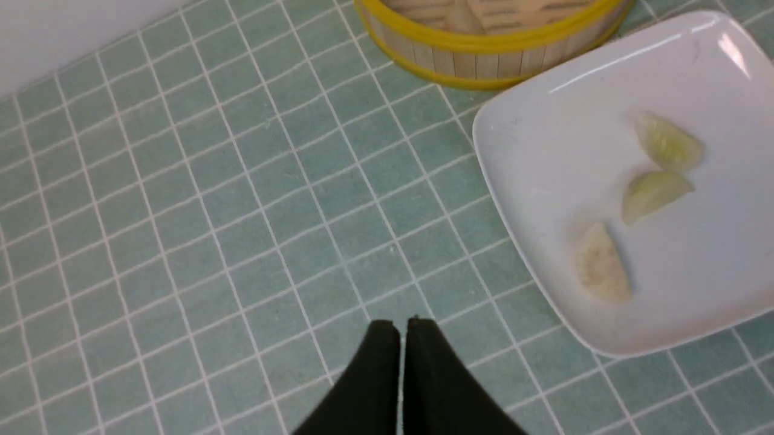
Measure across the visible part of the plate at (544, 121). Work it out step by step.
True span ≈ 23.6 cm
Opposite edges: (599, 47), (713, 332)
Span in pixels = √((713 − 599)² + (332 − 47)²) = 307 px
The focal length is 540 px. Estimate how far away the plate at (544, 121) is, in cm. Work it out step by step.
Depth = focal length × true span / span in pixels = 540 × 23.6 / 307 = 41.5 cm
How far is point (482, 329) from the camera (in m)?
0.421
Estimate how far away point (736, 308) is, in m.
0.389
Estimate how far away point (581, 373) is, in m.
0.401
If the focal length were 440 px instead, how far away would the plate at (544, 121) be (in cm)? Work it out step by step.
Depth = focal length × true span / span in pixels = 440 × 23.6 / 307 = 33.8 cm
